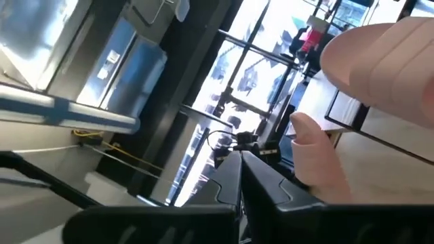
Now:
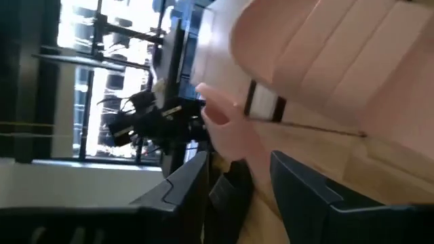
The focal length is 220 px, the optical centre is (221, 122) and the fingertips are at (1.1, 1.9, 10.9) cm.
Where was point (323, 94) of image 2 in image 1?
[388, 83]
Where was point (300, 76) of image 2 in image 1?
[367, 74]
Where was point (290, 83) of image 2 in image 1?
[362, 82]
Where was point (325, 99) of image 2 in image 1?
[390, 89]
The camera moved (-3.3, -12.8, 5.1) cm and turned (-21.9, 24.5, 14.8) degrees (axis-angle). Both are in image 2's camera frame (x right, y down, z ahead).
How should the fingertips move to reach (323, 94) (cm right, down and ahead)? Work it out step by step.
Match in image 1: (388, 83)
Lens distortion: small
Corrected for the turn = (388, 83) rotated by (21.9, -24.5, -14.8) degrees = (262, -28)
Shift in y = -28 - 94 = -122 px
Pixels from centre = -28 - 122 = -150 px
Depth = (focal length × move down - pixels from centre × move ahead) / shift = (220 × (-12.8) - (-150) × 5.1) / (-122) = (-2816 - (-765)) / (-122) = -2051 / (-122) = 16.8 cm
Right of the camera = (x - centre x) × depth / focal length = (323 - 221) × 16.8 / 220 = 7.8 cm
Down from the camera = (y - centre y) × depth / focal length = (94 - 122) × 16.8 / 220 = -2.1 cm
Offset = (right, down, depth) - fingertips = (7.8, -2.1, 16.8) - (1.1, 1.9, 10.9) = (6.7, -4.0, 5.9) cm
Would the fingertips close on that exact spot? no
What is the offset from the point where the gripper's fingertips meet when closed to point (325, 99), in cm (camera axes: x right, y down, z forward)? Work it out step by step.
Match in image 1: (390, 89)
Lens distortion: small
Corrected for the turn = (390, 89) rotated by (21.9, -24.5, -14.8) degrees = (264, -22)
Shift in y = -22 - 99 = -121 px
Pixels from centre = -22 - 122 = -144 px
Depth = (focal length × move down - pixels from centre × move ahead) / shift = (220 × (-12.8) - (-144) × 5.1) / (-121) = (-2816 - (-734.4)) / (-121) = -2081.6 / (-121) = 17.2 cm
Right of the camera = (x - centre x) × depth / focal length = (325 - 221) × 17.2 / 220 = 8.1 cm
Down from the camera = (y - centre y) × depth / focal length = (99 - 122) × 17.2 / 220 = -1.8 cm
Offset = (right, down, depth) - fingertips = (8.1, -1.8, 17.2) - (1.1, 1.9, 10.9) = (7.0, -3.7, 6.3) cm
Would the fingertips close on that exact spot? no
